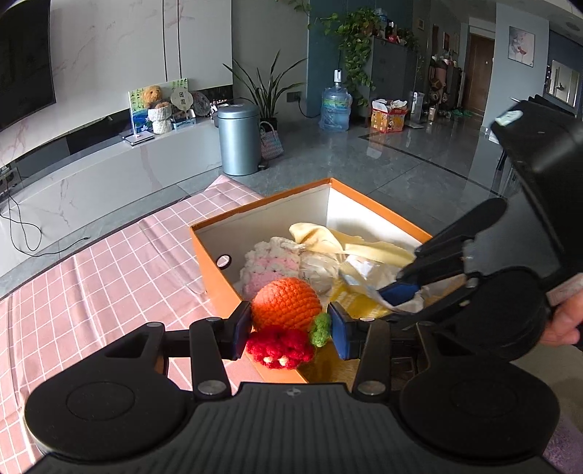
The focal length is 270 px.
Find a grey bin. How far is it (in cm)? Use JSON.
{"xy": [238, 139], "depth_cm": 140.0}
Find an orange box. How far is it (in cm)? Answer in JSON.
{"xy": [213, 272], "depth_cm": 23.4}
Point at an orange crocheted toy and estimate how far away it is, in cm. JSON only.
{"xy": [286, 303], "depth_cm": 12.3}
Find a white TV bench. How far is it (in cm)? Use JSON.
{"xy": [91, 179], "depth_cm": 107.0}
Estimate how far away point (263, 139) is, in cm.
162.4
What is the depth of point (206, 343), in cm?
8.1
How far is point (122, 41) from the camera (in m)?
0.96
